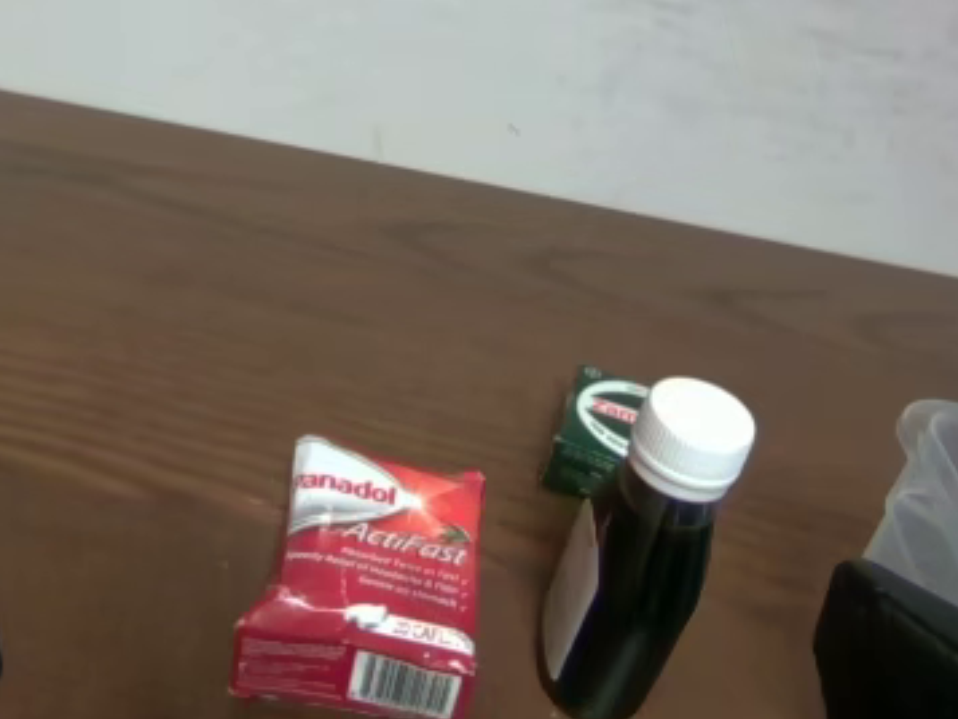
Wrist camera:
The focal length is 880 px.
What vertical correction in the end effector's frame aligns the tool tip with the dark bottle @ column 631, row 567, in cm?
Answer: 9.9 centimetres down
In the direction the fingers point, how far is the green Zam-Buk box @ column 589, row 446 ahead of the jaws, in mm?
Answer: 220 millimetres
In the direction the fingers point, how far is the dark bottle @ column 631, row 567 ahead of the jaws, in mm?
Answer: 113 millimetres
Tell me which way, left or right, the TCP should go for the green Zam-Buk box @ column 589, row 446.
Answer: Right
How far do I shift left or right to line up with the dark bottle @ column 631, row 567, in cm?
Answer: 6.8 centimetres right
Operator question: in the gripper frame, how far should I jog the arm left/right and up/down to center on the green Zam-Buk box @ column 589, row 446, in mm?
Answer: 82 millimetres right and 135 millimetres down
